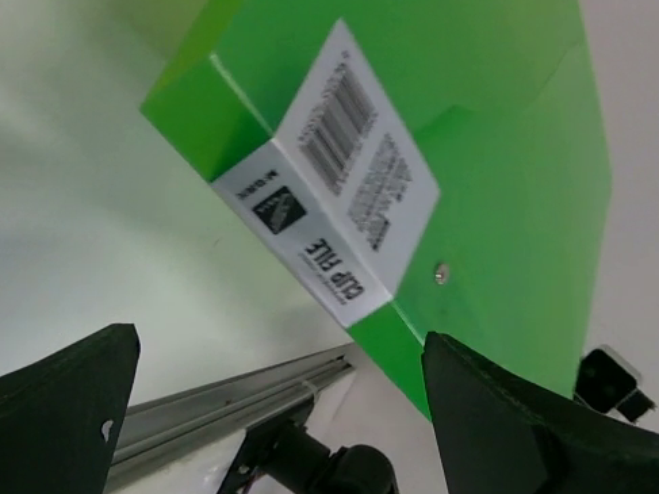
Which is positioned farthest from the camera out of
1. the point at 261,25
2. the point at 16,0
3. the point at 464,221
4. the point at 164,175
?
the point at 164,175

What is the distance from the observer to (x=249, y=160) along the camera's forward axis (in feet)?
0.396

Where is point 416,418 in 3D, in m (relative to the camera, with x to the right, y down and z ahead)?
(0.136, 0.272, 0.835)

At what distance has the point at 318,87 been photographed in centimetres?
13.2

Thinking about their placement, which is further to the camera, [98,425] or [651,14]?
[651,14]

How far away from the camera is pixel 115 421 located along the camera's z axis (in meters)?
0.129

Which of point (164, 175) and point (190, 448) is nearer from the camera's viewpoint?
point (164, 175)

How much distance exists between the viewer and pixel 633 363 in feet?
2.459

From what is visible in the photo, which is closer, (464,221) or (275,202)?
(275,202)

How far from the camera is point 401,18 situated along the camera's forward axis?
0.168 m

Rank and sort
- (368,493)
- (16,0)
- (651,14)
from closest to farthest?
(16,0), (368,493), (651,14)

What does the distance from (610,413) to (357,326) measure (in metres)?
0.350

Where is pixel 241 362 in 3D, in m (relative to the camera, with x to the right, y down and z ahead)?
(-0.070, 0.091, 0.412)

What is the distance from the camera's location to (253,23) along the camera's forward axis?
4.56 inches

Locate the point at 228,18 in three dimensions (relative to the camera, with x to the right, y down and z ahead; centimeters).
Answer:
(-2.1, -4.8, 11.2)

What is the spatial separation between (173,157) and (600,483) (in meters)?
0.207

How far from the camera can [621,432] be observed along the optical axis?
78 mm

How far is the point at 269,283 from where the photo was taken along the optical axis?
0.390m

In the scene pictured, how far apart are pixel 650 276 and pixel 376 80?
744 mm

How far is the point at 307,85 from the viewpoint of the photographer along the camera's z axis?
0.129 m

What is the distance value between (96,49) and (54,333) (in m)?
0.114

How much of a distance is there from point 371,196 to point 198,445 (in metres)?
0.335
